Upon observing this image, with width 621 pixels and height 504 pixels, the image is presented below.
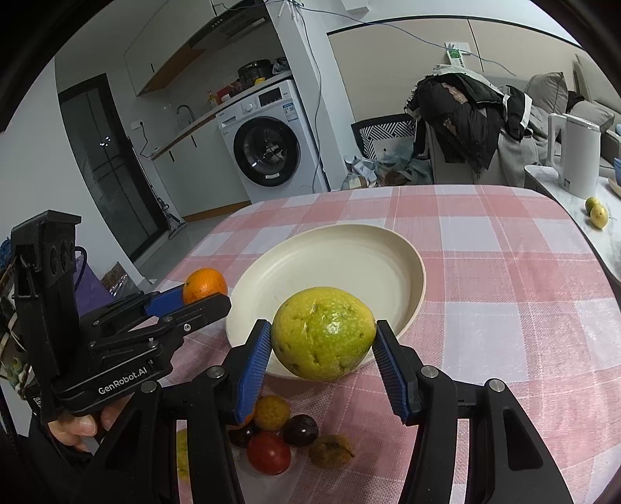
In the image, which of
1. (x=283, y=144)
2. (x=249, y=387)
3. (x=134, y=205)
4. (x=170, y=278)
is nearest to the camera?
(x=249, y=387)

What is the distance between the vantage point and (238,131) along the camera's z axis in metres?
1.36

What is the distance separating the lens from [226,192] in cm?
193.8

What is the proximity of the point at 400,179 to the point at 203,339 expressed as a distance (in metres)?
1.59

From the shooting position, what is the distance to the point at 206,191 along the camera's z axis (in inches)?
78.52

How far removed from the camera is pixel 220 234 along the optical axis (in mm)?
484

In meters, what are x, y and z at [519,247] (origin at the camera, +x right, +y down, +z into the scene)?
(0.233, -0.024, 0.208)

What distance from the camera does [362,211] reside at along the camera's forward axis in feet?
1.21

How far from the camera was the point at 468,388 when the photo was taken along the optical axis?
0.07 m

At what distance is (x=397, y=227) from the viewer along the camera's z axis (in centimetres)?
30.7

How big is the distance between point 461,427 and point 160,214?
9.429 ft

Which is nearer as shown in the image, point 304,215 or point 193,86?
point 304,215

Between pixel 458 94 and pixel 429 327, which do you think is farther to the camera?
pixel 458 94

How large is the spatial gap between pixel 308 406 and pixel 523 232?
31.8 cm

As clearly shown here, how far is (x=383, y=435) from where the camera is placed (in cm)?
12.8

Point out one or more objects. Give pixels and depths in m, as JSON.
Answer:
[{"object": "yellow-green round fruit", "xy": [323, 333], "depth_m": 0.100}, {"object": "plate", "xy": [342, 256], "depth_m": 0.286}]

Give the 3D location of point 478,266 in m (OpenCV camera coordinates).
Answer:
(0.167, -0.002, 0.213)

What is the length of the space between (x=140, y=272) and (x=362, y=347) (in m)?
2.53
